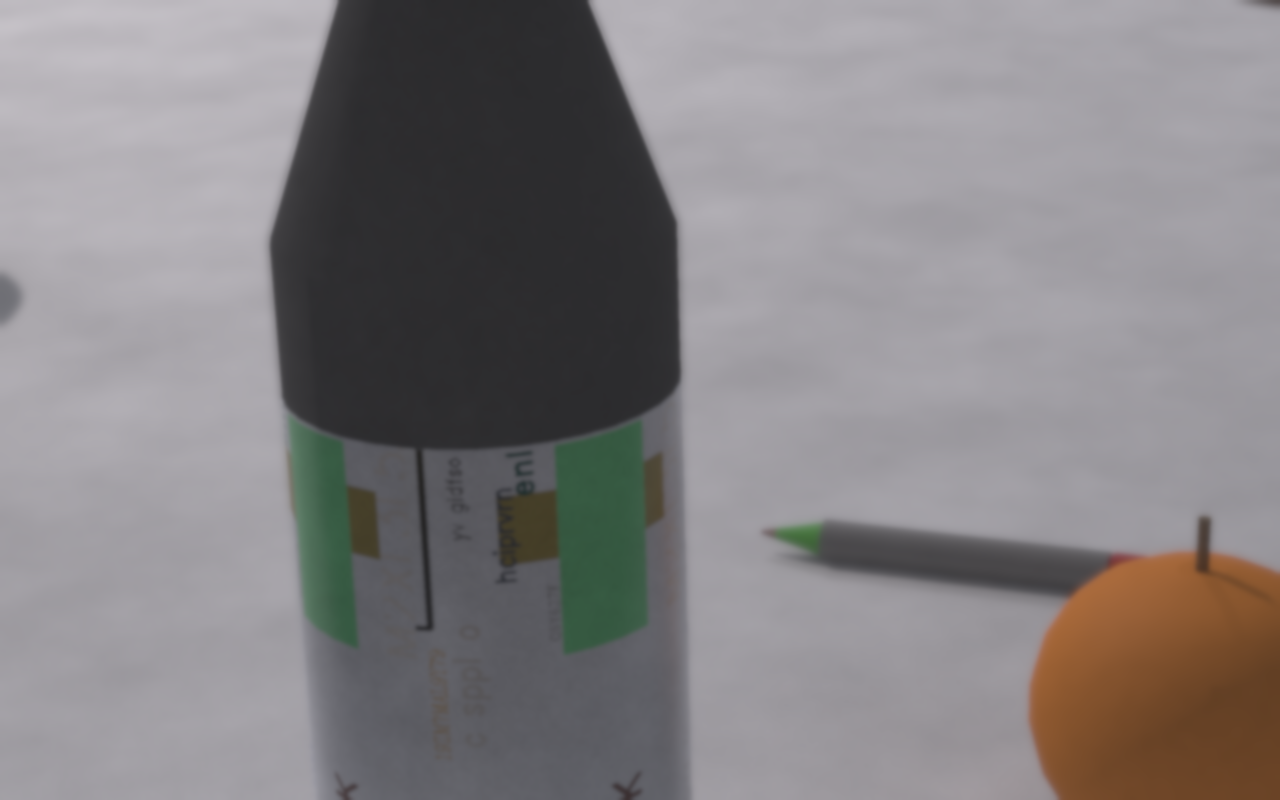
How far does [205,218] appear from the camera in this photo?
883 mm

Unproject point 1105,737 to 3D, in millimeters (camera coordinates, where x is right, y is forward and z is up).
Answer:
(81, 428, -59)

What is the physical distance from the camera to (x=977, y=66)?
1.078 metres

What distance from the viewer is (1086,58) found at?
1.087m

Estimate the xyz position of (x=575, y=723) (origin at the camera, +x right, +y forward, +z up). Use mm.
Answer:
(-9, 359, -47)

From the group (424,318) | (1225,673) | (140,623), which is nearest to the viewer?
(424,318)

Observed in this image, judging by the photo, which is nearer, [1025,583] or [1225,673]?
[1225,673]

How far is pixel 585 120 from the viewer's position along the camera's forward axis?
341 mm

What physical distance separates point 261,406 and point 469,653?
0.356m

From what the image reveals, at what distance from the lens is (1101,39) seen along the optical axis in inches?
44.22

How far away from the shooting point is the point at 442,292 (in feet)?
1.095

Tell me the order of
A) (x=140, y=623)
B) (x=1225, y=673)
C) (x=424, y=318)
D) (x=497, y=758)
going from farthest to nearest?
(x=140, y=623) → (x=1225, y=673) → (x=497, y=758) → (x=424, y=318)

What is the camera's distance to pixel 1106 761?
0.429 metres

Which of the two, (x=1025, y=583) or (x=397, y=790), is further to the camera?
(x=1025, y=583)

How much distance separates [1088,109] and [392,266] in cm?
70.5

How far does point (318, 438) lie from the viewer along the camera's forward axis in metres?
0.351

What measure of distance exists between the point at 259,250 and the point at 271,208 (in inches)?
2.10

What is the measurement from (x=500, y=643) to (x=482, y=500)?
0.022 meters

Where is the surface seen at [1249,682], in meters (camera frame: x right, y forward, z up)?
(0.104, 0.421, -0.048)

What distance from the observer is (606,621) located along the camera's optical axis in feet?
1.171

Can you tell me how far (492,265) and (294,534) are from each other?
0.199 ft

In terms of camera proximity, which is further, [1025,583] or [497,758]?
[1025,583]
